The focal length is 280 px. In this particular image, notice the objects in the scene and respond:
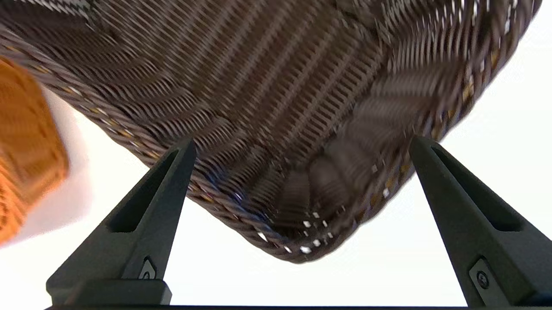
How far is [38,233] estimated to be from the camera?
0.315 m

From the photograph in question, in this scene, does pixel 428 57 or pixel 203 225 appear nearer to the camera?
pixel 428 57

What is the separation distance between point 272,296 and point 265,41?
26.4cm

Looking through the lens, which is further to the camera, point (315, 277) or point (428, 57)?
point (315, 277)

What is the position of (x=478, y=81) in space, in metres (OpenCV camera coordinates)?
(0.154, -0.057, 0.178)

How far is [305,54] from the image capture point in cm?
25.2

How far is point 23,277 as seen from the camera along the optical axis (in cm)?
32.1

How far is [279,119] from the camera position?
0.266m

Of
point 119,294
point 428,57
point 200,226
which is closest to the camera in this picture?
point 119,294

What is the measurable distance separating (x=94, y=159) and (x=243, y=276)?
0.692 feet

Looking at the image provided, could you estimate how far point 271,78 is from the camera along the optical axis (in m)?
0.259

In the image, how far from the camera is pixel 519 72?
26.5 cm

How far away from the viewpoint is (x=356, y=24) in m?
0.243

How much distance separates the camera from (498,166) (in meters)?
0.285

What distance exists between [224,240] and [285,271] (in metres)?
0.076

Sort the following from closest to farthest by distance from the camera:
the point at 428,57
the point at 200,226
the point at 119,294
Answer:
the point at 119,294, the point at 428,57, the point at 200,226

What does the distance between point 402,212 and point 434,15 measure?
0.194 metres

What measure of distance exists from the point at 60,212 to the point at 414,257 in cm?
41.3

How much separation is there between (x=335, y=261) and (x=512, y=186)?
0.692 feet

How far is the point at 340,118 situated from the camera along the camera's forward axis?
26.1 cm

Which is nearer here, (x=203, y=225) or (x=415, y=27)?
(x=415, y=27)

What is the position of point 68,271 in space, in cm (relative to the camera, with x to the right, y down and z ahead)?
(-4.6, 2.7, 6.6)

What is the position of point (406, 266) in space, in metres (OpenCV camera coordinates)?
(0.177, 0.117, 0.305)
